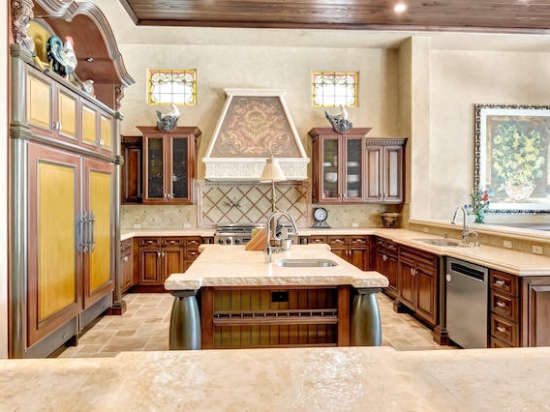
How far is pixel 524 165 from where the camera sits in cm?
582

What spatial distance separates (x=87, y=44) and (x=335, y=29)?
11.3 ft

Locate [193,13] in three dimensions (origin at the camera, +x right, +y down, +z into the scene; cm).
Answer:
(-114, -269, 466)

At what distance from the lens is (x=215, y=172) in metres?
5.13

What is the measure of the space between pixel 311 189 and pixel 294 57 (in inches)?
89.2

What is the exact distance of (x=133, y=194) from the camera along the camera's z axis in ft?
17.1

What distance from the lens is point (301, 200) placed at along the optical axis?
580cm

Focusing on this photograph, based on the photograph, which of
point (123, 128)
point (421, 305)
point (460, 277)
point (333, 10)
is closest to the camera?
point (460, 277)

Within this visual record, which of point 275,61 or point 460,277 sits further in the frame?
point 275,61

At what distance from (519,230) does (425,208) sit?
210 cm

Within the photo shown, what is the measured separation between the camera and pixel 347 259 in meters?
5.15

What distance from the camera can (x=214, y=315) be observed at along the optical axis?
7.18 ft

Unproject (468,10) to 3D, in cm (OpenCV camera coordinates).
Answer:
(267, -272, 476)

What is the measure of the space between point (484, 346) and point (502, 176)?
4.11 metres

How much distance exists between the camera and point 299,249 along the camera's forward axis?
317 cm

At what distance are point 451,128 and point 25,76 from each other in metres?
5.93

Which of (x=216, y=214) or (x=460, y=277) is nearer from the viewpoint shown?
(x=460, y=277)

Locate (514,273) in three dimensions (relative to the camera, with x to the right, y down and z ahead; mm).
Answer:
(1709, 481, 2461)

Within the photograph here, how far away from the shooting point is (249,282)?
6.63 feet

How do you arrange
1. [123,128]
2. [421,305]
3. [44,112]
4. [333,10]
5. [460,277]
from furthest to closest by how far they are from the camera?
1. [123,128]
2. [333,10]
3. [421,305]
4. [460,277]
5. [44,112]

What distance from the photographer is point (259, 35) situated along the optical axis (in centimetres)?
522

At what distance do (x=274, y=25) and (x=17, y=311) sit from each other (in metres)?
4.70
